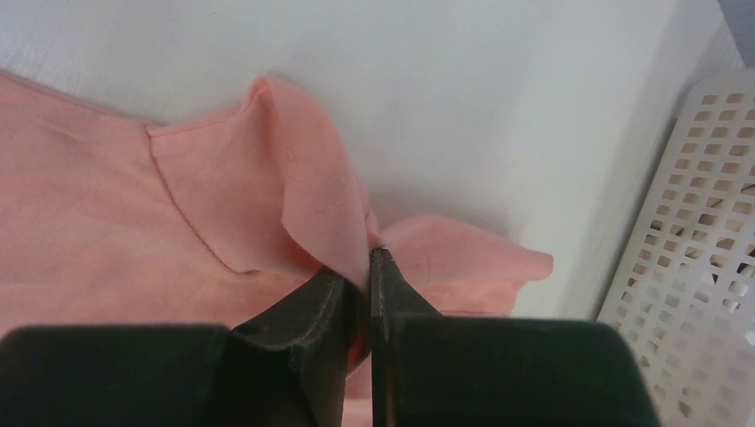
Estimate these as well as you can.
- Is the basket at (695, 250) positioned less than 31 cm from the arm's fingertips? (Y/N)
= Y
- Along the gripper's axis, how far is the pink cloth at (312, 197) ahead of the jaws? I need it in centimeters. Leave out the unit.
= 1.8
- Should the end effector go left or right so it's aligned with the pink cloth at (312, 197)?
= left
